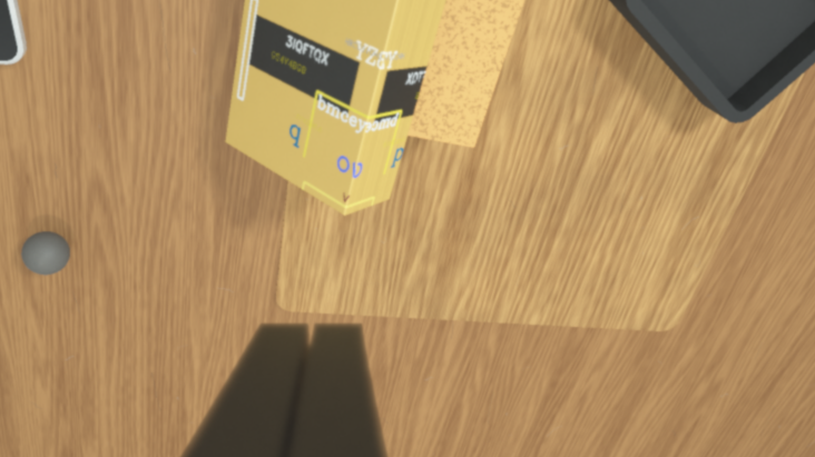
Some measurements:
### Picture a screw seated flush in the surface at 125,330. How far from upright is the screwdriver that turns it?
approx. 0°

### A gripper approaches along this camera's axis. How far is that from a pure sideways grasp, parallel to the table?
approx. 58°

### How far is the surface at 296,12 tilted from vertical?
approx. 44°

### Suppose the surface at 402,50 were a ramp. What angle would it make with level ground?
approx. 44°

